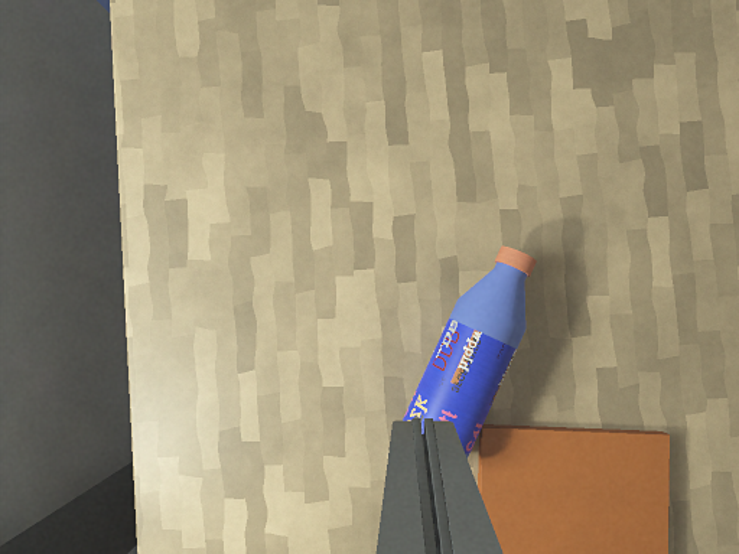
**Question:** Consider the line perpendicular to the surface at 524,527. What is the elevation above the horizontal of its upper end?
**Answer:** 90°

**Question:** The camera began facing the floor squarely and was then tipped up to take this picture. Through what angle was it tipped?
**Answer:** 3°

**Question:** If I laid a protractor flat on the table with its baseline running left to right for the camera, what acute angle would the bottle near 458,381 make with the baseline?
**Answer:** 65°

